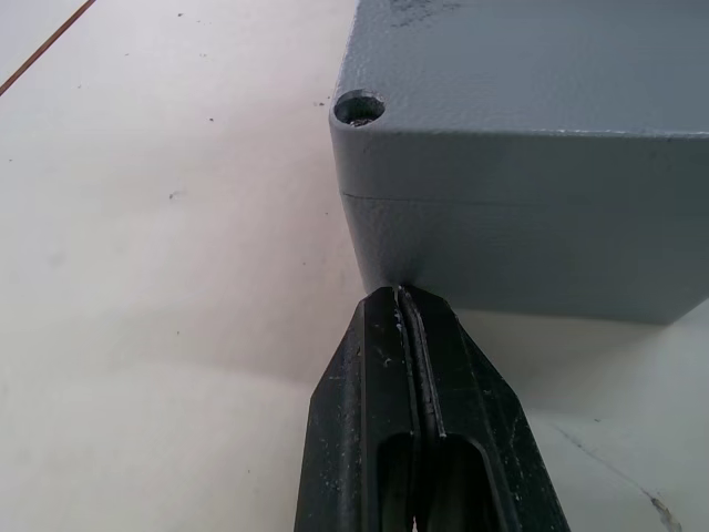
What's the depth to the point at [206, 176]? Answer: It's roughly 13.9 centimetres from the lens.
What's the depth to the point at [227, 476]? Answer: It's roughly 9.3 centimetres from the lens.
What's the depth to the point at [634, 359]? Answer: It's roughly 9.5 centimetres from the lens.
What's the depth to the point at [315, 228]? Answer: It's roughly 12.3 centimetres from the lens.
